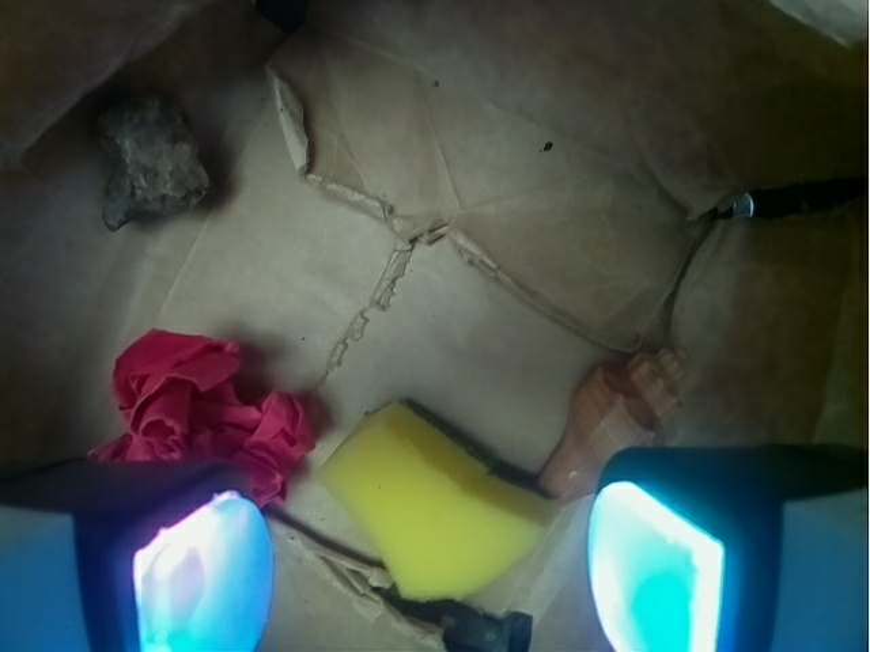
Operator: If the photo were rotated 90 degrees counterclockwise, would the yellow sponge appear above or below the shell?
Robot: below
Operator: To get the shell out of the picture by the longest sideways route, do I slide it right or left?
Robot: left
